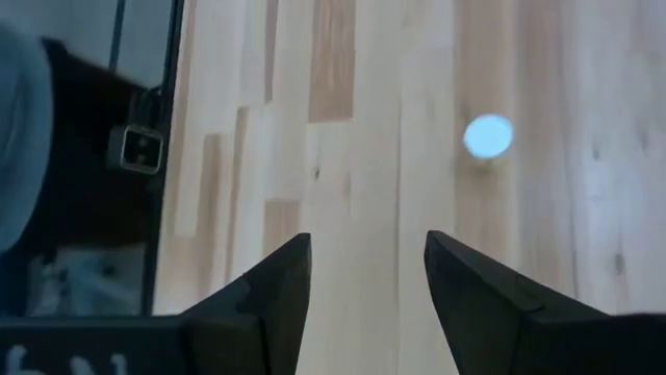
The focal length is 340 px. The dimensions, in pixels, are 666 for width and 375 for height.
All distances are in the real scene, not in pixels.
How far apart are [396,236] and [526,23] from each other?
0.194 m

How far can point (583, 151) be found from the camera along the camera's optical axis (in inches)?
9.11

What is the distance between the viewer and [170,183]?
0.389 m

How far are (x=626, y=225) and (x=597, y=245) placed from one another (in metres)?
0.021

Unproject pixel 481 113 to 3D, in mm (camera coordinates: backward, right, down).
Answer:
(-262, 113, -59)

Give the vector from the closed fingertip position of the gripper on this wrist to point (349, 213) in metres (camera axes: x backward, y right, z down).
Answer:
(-0.186, 0.000, 0.003)

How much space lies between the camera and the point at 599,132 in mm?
229

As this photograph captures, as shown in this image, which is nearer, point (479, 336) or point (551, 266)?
point (479, 336)

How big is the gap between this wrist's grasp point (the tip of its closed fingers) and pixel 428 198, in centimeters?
17.3

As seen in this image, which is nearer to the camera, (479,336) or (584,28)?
(479,336)

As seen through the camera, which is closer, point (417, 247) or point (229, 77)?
point (417, 247)

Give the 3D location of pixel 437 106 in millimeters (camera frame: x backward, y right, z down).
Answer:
(-277, 83, -67)

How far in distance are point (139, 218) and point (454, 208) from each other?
13.94 inches

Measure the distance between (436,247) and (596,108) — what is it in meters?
0.218

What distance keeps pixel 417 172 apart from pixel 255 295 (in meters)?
0.229

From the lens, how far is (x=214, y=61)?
15.24 inches

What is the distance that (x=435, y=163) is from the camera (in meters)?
0.271

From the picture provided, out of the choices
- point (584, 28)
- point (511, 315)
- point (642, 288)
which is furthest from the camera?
point (584, 28)

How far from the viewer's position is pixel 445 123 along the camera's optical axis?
27.2 cm

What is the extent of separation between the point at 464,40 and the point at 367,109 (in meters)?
0.097

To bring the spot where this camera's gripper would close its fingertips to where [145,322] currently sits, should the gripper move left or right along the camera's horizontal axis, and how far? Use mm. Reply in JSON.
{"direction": "left", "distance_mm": 30}

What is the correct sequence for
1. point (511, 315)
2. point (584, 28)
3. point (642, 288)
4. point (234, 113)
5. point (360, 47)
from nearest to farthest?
point (511, 315)
point (642, 288)
point (584, 28)
point (360, 47)
point (234, 113)

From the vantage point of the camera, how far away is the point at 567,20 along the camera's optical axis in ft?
0.808

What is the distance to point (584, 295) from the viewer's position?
220mm

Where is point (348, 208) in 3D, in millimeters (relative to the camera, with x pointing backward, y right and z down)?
(-296, 10, 18)

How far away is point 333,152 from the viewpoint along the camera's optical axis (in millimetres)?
309

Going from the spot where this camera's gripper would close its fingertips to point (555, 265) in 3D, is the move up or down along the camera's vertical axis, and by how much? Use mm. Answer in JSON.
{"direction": "down", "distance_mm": 34}
